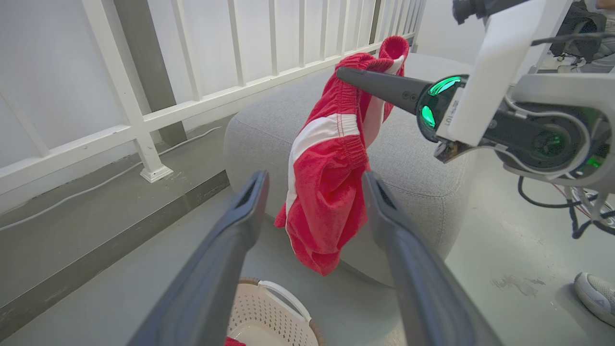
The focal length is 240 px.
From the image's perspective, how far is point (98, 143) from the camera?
0.563 m

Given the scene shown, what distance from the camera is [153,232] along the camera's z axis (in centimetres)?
63.1

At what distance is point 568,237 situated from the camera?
70.9 cm

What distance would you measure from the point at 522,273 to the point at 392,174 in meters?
0.558

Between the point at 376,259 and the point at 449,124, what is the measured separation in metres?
0.355

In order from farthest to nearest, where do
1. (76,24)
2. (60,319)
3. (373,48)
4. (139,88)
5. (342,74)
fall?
(373,48) → (139,88) → (76,24) → (60,319) → (342,74)

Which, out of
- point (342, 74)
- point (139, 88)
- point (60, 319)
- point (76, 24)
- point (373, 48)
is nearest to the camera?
point (342, 74)

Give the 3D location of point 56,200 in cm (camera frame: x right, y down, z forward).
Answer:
(-70.6, 9.6, 63.2)

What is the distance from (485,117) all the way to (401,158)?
292mm

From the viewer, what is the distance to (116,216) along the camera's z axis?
602mm

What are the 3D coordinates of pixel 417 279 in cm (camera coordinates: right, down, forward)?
(2.9, 2.9, 6.0)

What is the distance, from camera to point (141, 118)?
629 millimetres

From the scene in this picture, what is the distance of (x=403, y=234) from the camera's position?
0.072 metres

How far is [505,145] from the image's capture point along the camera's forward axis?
145mm

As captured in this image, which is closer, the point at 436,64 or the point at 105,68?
the point at 105,68

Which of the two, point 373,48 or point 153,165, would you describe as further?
point 373,48

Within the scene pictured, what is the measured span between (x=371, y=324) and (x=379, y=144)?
388 millimetres

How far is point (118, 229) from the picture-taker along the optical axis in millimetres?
568

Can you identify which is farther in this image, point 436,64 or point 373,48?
point 373,48

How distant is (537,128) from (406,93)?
3.11 inches

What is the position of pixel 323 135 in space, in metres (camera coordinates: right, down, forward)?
(0.014, -0.025, 0.188)

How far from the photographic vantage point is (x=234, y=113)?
1.135m

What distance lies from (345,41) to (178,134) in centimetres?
117.8
